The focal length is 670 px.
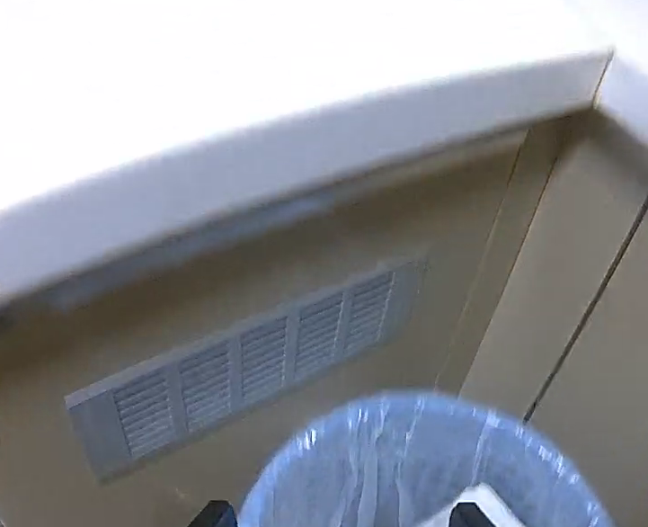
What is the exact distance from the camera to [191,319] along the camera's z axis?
1.047ft

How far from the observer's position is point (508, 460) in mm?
443

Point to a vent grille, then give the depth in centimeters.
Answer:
(244,368), 37.5 centimeters

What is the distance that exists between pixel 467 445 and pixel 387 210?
0.196m

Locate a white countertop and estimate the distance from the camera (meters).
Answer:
[183,53], 0.275 meters

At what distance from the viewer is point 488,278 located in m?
0.483

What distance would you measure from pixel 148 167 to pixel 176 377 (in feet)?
0.499

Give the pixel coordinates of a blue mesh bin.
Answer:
[274,495]

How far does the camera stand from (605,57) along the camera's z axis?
334 mm

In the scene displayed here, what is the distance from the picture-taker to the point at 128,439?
1.150 ft

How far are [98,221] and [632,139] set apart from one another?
30.6 centimetres

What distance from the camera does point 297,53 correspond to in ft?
0.925

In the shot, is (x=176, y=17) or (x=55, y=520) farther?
(x=55, y=520)

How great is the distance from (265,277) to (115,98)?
124 millimetres

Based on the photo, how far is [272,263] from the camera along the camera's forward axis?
0.327m

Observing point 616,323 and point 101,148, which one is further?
point 616,323

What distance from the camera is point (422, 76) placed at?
0.277 meters

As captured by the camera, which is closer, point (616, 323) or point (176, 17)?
point (176, 17)

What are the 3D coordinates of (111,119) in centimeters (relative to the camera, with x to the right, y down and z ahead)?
(-7.8, -5.4, 23.5)

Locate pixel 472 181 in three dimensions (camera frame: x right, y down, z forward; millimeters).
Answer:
(86, -49, 383)
